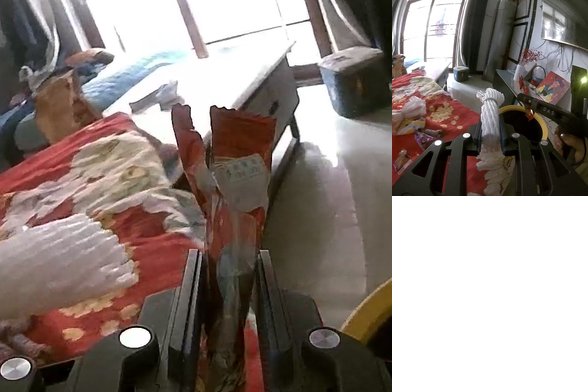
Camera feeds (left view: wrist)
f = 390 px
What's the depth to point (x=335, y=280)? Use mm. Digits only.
977
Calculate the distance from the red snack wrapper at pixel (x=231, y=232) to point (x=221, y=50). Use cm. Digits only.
252.6
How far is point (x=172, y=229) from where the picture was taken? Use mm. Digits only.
386
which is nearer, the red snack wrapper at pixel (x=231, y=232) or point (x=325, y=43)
red snack wrapper at pixel (x=231, y=232)
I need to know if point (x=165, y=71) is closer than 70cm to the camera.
No.
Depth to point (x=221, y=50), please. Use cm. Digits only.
243.4
